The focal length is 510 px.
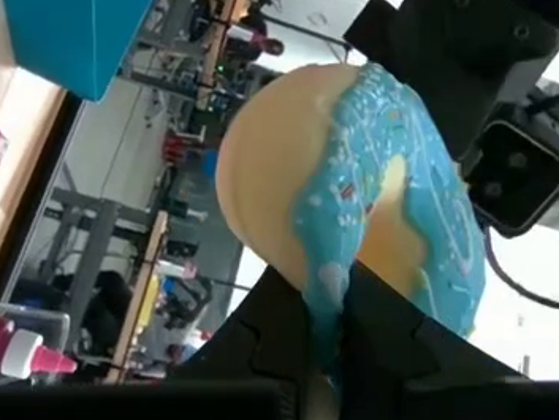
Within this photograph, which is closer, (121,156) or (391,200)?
(391,200)

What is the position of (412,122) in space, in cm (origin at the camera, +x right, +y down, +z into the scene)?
(2.9, -1.9, 11.1)

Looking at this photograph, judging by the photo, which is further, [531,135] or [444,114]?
[531,135]

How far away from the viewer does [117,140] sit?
14.988ft

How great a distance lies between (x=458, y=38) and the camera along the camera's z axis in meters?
0.189

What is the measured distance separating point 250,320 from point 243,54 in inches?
153.63

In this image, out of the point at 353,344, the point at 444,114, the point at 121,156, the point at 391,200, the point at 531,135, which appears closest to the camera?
the point at 353,344

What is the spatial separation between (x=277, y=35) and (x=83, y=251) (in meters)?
2.468

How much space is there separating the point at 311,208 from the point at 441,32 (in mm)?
133

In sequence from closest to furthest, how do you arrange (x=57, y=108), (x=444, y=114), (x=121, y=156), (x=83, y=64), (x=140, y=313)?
(x=444, y=114) < (x=83, y=64) < (x=57, y=108) < (x=140, y=313) < (x=121, y=156)

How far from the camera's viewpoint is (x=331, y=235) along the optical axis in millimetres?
87

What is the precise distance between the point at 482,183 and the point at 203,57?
3.479 m

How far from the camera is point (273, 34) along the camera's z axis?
4352 mm

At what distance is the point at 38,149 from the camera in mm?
523

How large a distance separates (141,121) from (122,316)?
2.397m

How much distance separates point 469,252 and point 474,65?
0.101m

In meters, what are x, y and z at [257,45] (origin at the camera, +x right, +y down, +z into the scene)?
(-0.162, -1.201, 3.707)

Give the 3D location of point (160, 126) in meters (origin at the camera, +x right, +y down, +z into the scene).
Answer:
(-1.305, -0.925, 5.614)

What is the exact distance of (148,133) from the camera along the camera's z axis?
209.79 inches

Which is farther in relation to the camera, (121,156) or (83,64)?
(121,156)

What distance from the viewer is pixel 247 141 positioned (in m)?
0.097

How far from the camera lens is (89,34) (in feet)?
1.167

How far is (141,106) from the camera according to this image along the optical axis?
4985 mm
